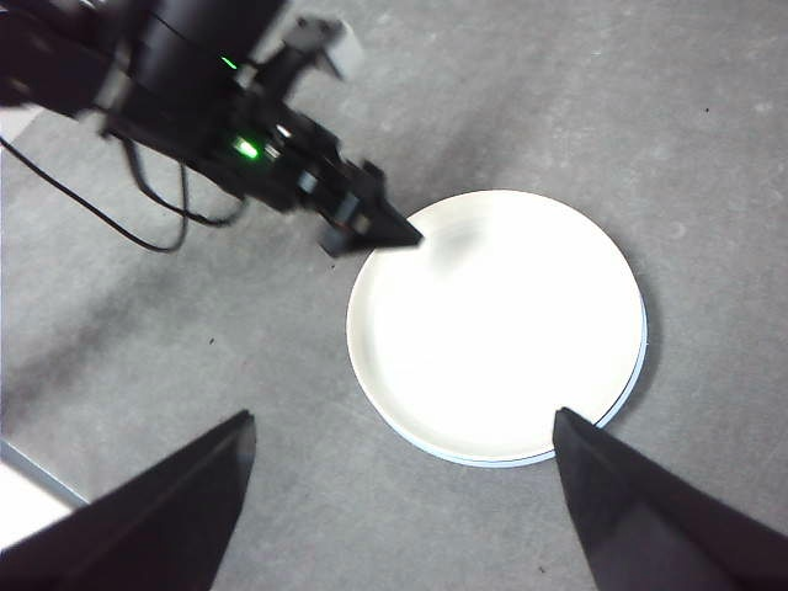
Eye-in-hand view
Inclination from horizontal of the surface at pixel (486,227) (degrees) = 25
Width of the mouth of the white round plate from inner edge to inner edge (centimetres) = 19.7
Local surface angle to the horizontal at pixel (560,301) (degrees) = 6
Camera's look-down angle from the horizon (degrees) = 55
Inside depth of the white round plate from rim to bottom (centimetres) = 2.2
